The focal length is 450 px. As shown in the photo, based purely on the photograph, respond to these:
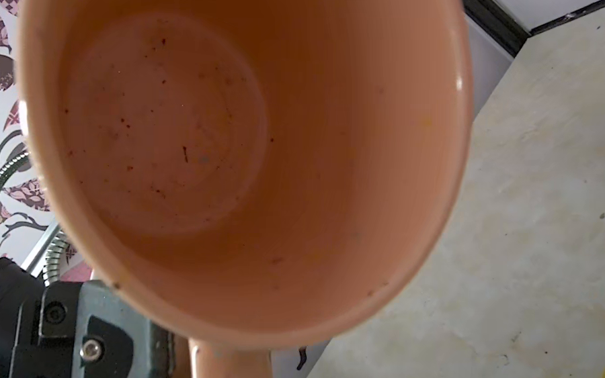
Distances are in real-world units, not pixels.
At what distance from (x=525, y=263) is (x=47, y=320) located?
482mm

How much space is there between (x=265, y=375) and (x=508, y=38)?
894 millimetres

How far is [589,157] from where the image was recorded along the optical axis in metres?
0.541

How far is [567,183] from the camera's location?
54.4cm

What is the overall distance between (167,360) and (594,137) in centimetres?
57.6

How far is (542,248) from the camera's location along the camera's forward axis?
51.2 cm

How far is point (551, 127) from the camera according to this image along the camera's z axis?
626 millimetres

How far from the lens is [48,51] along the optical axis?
0.057 metres

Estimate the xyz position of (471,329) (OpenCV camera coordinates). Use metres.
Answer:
(0.168, 0.138, 0.514)

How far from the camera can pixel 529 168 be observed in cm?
61.0

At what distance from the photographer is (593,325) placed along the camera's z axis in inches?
16.41

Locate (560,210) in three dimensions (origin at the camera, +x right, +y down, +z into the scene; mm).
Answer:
(256, 20, 524)

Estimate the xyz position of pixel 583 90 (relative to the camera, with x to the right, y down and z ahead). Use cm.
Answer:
(32.9, -11.2, 62.1)

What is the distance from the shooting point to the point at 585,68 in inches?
25.47

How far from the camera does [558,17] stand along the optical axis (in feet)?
2.663

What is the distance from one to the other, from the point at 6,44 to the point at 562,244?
2.505 ft
